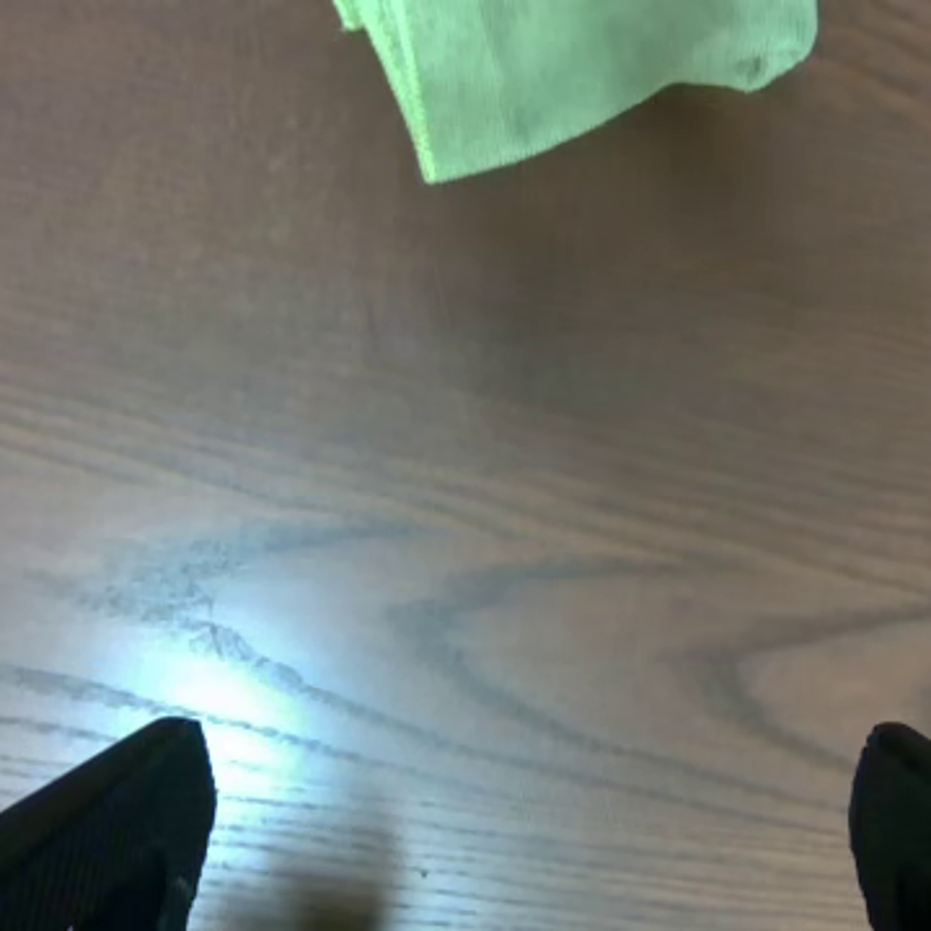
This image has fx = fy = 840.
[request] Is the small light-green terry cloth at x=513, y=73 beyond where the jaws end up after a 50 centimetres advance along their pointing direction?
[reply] no
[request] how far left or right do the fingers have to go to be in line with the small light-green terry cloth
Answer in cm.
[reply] left: 0.4 centimetres
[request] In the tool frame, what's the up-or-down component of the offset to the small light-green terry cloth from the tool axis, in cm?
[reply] up: 6.7 centimetres
